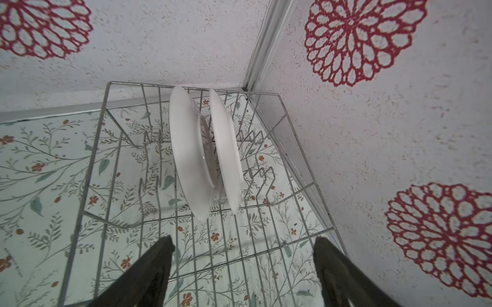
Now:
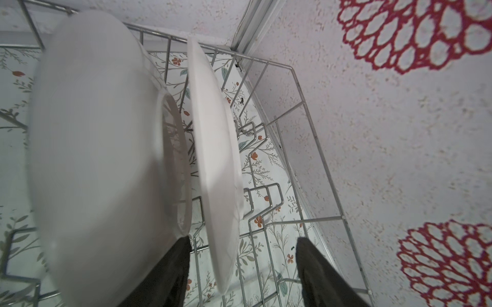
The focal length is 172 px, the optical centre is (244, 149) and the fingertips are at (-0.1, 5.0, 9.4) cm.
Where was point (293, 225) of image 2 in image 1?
[295, 207]
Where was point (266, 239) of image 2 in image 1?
[271, 215]
